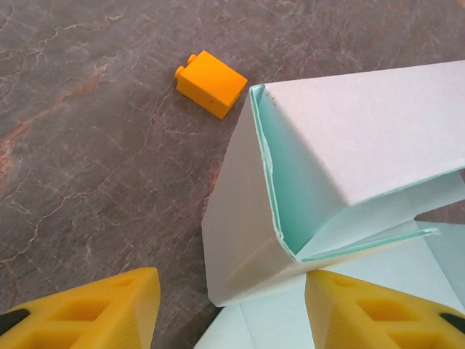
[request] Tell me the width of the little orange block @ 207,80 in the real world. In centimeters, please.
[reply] 3.9 centimeters
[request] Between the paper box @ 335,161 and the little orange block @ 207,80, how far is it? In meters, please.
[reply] 0.143 meters
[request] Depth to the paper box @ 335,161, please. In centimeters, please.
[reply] 6.7 centimeters
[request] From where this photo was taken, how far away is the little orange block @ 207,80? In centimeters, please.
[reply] 19.0 centimeters
